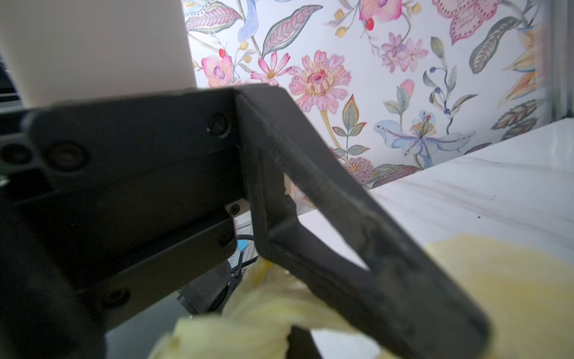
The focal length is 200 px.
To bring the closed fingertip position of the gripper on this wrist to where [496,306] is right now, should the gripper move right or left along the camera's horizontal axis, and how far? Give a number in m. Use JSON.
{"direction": "right", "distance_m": 0.253}

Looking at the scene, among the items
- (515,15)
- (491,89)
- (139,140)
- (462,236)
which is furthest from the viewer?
(491,89)

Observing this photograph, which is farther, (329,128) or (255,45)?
(329,128)

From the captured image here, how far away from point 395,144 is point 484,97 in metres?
0.208

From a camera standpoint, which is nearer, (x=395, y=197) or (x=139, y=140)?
(x=139, y=140)

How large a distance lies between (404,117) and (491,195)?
24.3 centimetres

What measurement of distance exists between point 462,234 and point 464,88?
0.350m

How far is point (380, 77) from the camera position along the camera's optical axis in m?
0.488

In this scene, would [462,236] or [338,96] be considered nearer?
[462,236]

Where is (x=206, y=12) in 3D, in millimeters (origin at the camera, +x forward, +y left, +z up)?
(475, 175, 352)

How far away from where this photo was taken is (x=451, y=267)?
0.289 m

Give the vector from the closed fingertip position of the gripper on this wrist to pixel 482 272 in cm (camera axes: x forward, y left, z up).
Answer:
(17.2, -27.0, -7.4)

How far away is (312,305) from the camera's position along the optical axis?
0.071m

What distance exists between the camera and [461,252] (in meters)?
0.300

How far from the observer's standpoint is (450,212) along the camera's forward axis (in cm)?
36.1

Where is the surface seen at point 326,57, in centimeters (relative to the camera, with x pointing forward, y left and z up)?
(48.4, -11.0, 25.8)

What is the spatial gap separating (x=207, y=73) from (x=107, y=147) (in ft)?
1.834

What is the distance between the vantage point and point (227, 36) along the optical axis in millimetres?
490

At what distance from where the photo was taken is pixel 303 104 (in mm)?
537

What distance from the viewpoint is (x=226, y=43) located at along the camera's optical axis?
49.7 centimetres

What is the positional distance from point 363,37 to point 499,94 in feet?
1.132

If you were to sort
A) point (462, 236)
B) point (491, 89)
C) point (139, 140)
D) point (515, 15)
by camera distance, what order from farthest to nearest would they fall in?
point (491, 89) > point (515, 15) > point (462, 236) > point (139, 140)

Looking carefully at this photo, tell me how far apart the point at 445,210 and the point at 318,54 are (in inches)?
16.11

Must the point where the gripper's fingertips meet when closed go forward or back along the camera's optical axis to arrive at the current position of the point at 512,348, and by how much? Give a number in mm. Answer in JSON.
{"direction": "forward", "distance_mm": 109}

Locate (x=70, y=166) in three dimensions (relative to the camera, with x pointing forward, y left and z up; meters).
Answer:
(0.046, 0.048, 0.001)

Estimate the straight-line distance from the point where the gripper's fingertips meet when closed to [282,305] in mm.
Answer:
23

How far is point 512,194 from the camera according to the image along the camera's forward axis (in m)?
0.334
